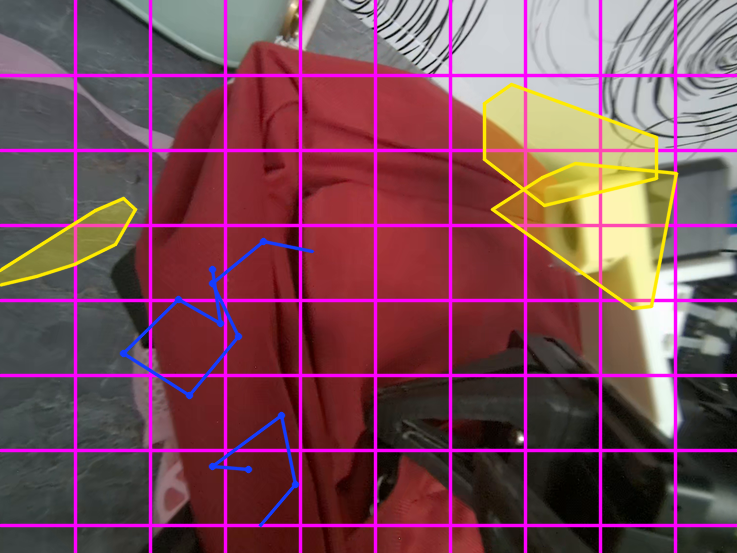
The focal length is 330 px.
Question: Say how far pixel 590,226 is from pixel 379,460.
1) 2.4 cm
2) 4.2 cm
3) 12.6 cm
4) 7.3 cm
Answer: 3

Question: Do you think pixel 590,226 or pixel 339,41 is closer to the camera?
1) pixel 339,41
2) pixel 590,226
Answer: 2

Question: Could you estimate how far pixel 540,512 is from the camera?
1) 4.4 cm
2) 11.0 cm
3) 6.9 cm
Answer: 3

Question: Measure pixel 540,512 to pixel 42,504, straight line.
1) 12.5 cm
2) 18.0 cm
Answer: 2

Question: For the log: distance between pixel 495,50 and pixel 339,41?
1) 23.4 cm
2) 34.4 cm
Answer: 1

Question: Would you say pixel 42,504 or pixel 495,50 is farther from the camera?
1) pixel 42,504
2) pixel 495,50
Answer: 2

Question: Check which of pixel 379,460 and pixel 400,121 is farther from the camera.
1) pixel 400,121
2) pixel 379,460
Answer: 1

